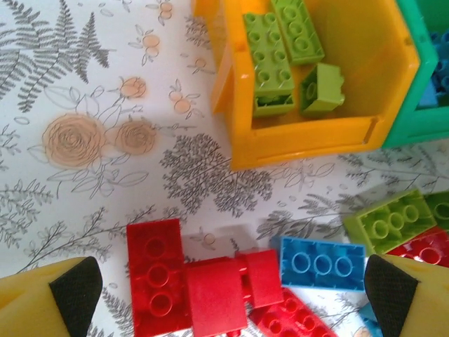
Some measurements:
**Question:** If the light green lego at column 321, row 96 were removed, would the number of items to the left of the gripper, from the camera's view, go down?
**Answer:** no

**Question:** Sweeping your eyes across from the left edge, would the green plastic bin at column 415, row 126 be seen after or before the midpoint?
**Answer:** after

